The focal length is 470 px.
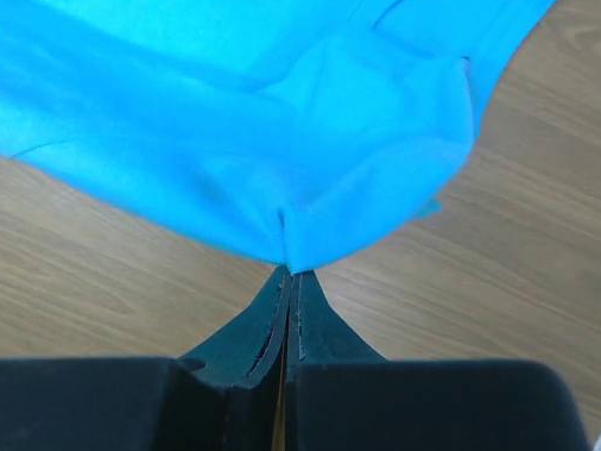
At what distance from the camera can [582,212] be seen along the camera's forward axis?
31.2 centimetres

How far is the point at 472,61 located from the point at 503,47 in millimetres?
21

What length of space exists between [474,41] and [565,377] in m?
0.244

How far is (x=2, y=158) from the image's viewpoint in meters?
0.324

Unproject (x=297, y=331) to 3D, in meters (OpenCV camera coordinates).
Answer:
(-0.001, 0.020, 0.091)

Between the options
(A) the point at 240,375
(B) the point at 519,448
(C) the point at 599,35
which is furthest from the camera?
(C) the point at 599,35

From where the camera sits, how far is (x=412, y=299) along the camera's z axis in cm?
32.8

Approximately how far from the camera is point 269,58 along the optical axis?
300 mm

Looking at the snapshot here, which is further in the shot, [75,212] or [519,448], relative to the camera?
[75,212]

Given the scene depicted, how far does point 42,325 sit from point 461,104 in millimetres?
329

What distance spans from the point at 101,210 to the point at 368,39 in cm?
21.3

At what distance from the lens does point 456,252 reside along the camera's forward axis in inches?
12.64

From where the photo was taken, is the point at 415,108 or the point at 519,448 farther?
the point at 415,108

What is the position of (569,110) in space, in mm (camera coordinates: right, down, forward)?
(177, -76, 300)

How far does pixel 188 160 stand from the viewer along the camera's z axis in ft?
0.958

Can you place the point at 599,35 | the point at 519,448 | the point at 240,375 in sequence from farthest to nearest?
the point at 599,35 → the point at 240,375 → the point at 519,448

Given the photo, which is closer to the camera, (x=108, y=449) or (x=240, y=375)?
(x=108, y=449)

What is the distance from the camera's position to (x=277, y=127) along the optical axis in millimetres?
304

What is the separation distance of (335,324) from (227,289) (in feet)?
0.811

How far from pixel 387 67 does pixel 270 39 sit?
7.7cm

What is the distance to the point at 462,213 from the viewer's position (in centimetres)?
31.6

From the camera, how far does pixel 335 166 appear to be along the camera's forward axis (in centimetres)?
30.3

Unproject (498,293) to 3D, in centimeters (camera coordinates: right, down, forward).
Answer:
(13.8, 4.7, 32.5)
